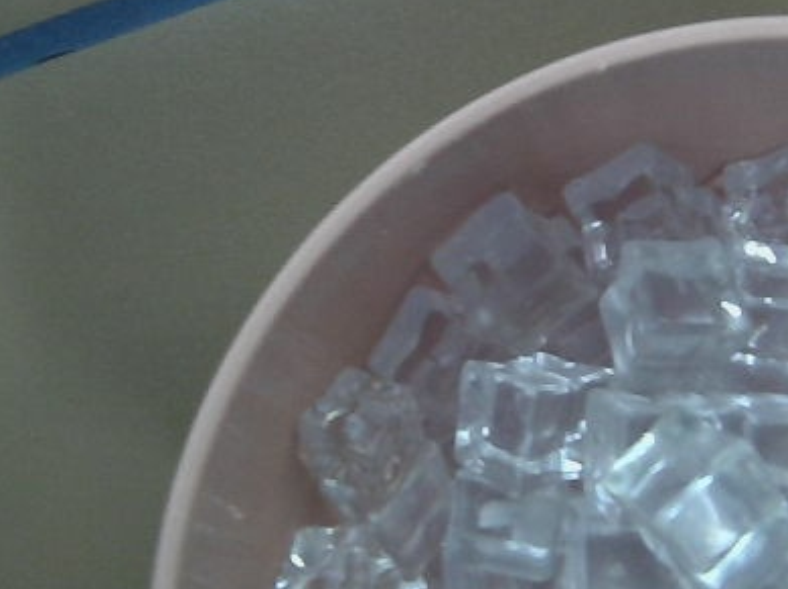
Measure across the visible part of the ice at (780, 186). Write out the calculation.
Physical span ≈ 1.9 cm
Edge pixels: (780, 148), (780, 241)
Span in pixels = 241 - 148 = 93 px
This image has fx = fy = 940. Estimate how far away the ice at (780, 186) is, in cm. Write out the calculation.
Depth = focal length × physical span / span in pixels = 940 × 1.9 / 93 = 19.2 cm
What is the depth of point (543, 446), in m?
0.187
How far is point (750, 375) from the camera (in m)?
0.184
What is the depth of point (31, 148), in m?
0.239
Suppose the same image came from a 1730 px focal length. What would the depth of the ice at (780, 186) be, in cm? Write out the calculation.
Depth = focal length × physical span / span in pixels = 1730 × 1.9 / 93 = 35.3 cm
